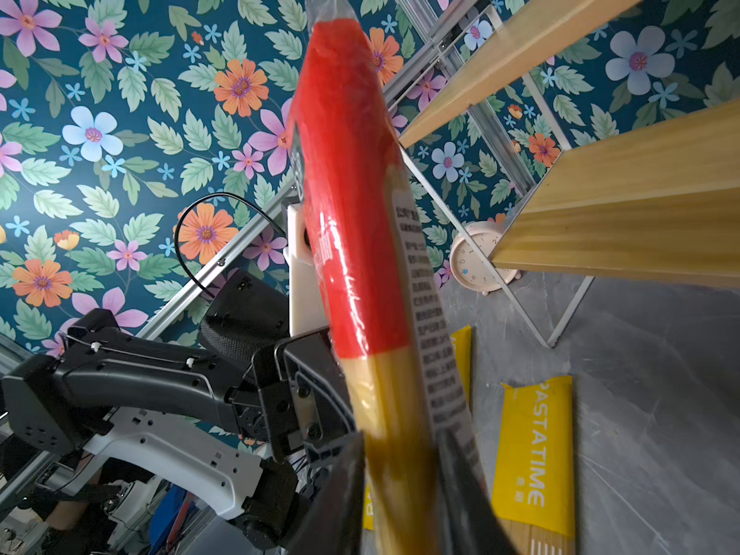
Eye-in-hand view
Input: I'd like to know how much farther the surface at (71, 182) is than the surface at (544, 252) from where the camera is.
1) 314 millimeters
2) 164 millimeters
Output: 1
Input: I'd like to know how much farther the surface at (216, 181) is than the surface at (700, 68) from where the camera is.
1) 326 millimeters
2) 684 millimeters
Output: 1
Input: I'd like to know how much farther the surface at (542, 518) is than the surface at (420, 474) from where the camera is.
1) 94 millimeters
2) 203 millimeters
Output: 2
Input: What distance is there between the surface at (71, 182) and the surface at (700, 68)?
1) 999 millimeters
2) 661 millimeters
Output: 1
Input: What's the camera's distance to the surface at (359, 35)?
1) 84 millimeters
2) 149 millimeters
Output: 1
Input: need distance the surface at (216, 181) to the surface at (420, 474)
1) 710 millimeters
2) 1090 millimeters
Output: 1
